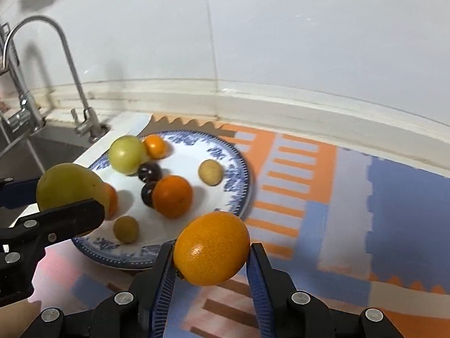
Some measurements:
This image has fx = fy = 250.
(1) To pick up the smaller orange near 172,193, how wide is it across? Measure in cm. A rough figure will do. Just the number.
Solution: 4
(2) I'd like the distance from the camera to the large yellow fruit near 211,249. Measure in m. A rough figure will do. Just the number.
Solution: 0.10
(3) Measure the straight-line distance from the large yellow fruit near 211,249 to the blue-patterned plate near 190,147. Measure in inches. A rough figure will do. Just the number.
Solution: 10
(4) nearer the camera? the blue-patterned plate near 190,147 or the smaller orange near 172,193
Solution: smaller orange
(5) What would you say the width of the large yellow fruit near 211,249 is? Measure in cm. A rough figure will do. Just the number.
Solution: 4
